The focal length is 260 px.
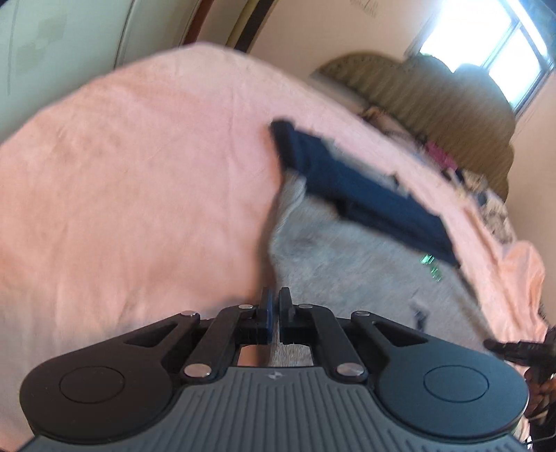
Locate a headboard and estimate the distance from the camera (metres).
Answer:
(434, 90), 1.256 metres

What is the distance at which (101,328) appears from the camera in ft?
0.398

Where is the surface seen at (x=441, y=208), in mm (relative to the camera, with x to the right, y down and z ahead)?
(464, -66, 616)

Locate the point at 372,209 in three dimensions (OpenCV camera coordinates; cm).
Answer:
(13.4, -3.1, 34.1)

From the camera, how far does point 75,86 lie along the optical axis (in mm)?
459

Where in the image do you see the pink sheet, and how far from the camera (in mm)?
[122,174], 196 mm

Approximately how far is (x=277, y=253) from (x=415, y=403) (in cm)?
18.2

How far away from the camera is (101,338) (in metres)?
0.118

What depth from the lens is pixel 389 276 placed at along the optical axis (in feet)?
0.925

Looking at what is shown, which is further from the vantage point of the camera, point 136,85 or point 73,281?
point 136,85

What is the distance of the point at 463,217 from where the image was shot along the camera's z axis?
0.711 metres

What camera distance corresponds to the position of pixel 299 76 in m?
1.322

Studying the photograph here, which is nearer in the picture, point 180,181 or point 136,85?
point 180,181

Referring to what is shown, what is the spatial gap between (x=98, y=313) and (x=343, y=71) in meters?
1.593

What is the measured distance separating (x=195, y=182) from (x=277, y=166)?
0.121 m

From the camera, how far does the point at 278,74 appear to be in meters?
0.639

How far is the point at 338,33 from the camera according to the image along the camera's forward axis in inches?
43.53

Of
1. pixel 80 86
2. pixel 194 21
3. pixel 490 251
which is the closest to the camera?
pixel 80 86

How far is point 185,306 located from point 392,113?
5.606 feet
